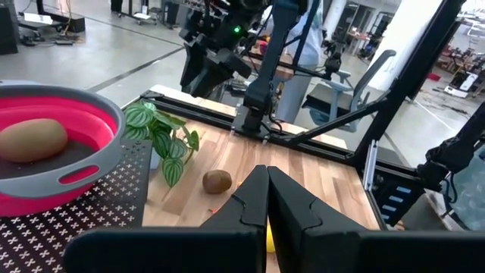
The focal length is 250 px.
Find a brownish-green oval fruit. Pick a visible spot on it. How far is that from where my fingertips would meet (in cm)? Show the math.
Where the fingertips would meet: pixel (266, 181), depth ~ 11.0 cm
Brownish-green oval fruit: pixel (34, 139), depth ~ 29.9 cm
Ahead = object depth - fingertip depth = 29.9 - 11.0 = 18.9 cm
Right of the fingertips ~ -26.8 cm
Down from the fingertips ~ -1.8 cm
Distance = sqrt(ahead**2 + right**2 + down**2) = sqrt(18.9**2 + (-26.8)**2 + (-1.8)**2) = 32.8 cm
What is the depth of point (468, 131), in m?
0.800
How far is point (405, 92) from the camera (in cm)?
67.2
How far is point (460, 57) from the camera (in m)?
4.381
